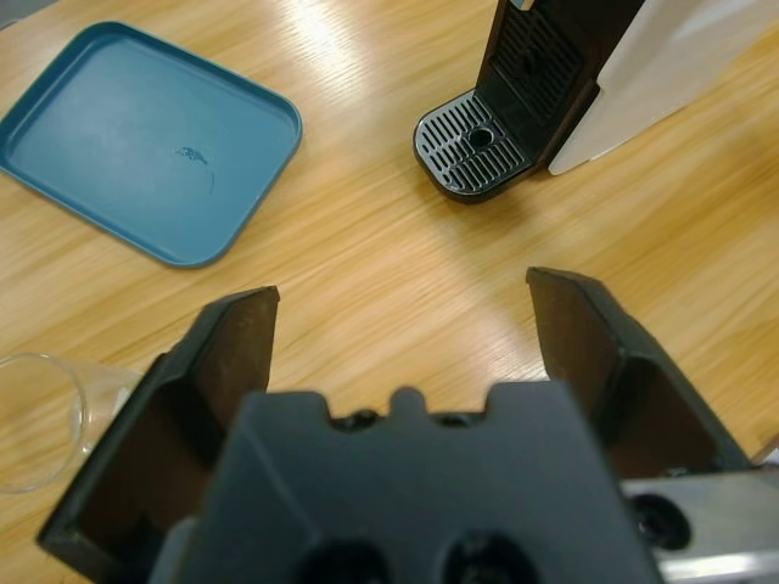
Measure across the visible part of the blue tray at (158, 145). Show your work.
Physical size ≈ 17.3 cm
Edge pixels: (98, 225), (192, 55)
Size in the image = √((192 − 98)² + (225 − 55)²) = 194 px
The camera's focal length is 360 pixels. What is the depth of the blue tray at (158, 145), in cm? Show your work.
Distance = focal length × physical size ÷ size in the image = 360 × 17.3 ÷ 194 = 32.1 cm
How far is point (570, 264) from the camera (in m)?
0.297
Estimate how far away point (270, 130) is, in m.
0.311
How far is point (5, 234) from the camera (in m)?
0.286
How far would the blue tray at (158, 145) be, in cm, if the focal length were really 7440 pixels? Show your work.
Distance = focal length × physical size ÷ size in the image = 7440 × 17.3 ÷ 194 = 663.5 cm
